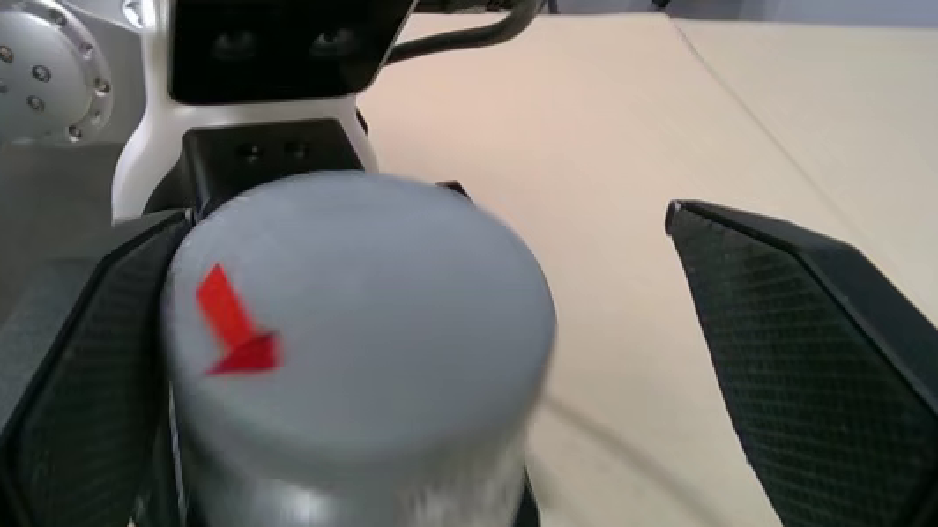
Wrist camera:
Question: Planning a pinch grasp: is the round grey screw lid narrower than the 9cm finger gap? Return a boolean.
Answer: True

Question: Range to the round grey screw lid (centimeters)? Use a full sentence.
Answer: The round grey screw lid appears at a camera distance of 7.8cm.

